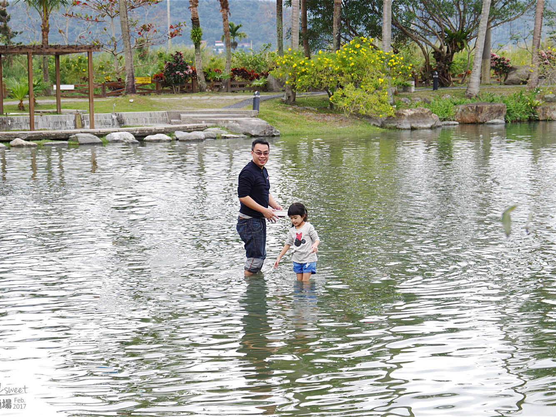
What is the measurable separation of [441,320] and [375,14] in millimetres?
40204

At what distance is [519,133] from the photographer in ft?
95.4

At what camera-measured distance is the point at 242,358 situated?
18.0 feet

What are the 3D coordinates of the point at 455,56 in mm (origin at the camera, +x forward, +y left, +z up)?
(53260, -14643, 12529)

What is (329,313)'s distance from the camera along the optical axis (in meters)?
6.62

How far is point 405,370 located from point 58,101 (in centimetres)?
2727

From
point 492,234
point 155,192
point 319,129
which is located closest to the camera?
point 492,234

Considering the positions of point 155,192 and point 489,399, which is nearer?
point 489,399

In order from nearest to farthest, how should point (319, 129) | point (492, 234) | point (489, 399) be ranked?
point (489, 399) < point (492, 234) < point (319, 129)

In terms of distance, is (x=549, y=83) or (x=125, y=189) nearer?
(x=125, y=189)

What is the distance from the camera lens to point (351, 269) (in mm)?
8238

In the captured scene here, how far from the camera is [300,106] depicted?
3569 cm

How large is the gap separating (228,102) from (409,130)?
399 inches

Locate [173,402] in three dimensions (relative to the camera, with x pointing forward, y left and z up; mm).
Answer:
(4654, 759, -1414)

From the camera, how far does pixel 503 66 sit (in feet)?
158

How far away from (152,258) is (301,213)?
8.69ft

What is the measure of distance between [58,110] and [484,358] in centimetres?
2764

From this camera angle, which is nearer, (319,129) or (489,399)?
(489,399)

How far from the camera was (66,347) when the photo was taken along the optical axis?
5.71m

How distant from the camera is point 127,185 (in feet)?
50.0

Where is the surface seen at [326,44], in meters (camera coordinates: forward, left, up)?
(45.86, -3.45, 11.72)

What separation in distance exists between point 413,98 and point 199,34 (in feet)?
44.2

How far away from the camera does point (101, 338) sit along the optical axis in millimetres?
5919
